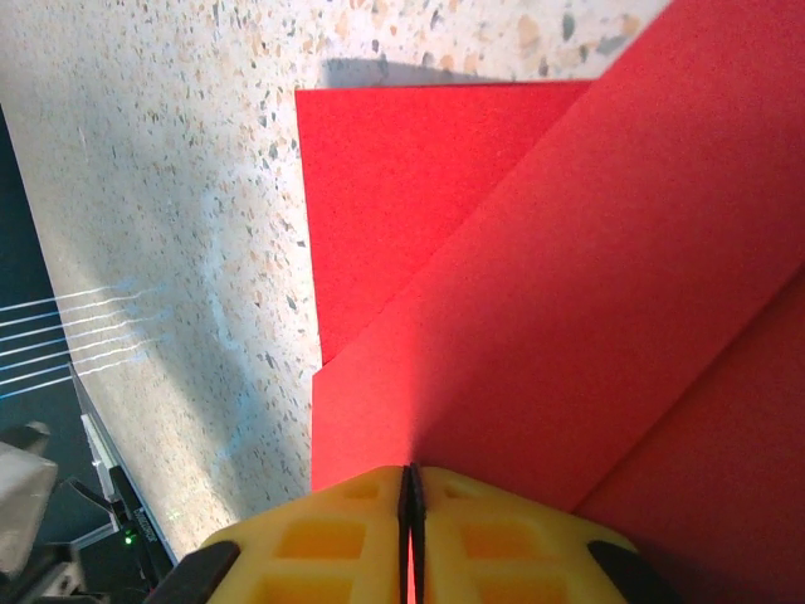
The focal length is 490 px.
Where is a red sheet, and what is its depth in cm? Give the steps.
Position in the image: (635, 239)
Edges: (495, 188), (694, 377)
Apparent size = √((694 − 495)² + (377 − 188)²) = 274 px
Physical size ≈ 3.2 cm
Distance = focal length × physical size / apparent size = 490 × 3.2 / 274 = 5.7 cm
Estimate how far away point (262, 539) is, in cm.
6.3
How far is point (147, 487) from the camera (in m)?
0.384
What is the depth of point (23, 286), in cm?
57.1
